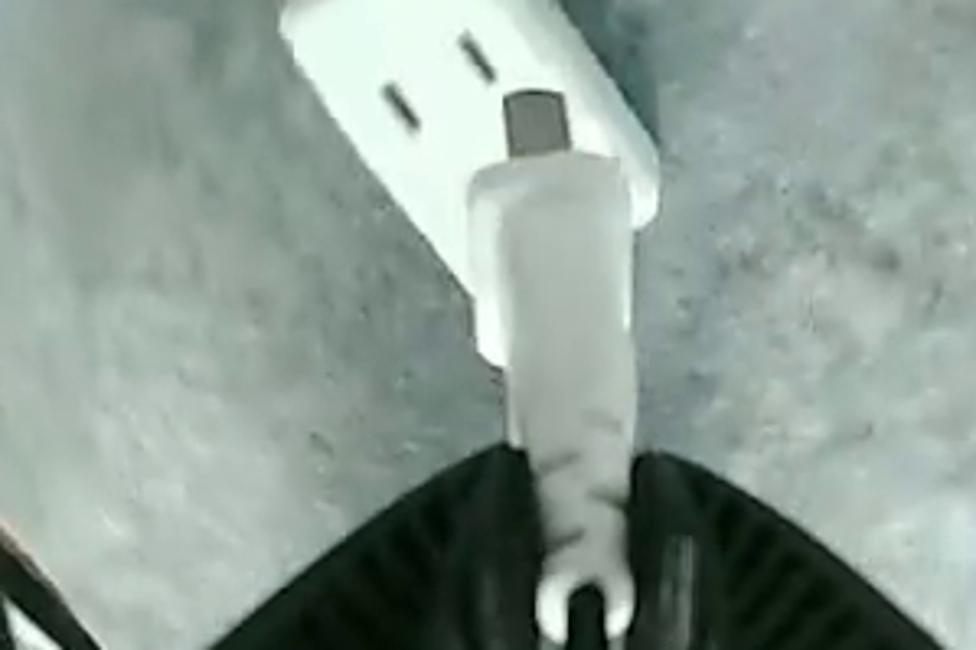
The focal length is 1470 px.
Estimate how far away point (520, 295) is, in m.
0.129
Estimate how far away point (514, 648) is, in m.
0.114
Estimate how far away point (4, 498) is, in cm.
22.7
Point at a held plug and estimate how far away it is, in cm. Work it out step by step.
Position in the image: (556, 276)
Opposite edges: (549, 92), (560, 641)
Apparent span = √((560 - 549)² + (641 - 92)²) = 549 px
Actual span ≈ 5.2 cm
Depth = focal length × actual span / apparent span = 1470 × 5.2 / 549 = 13.9 cm
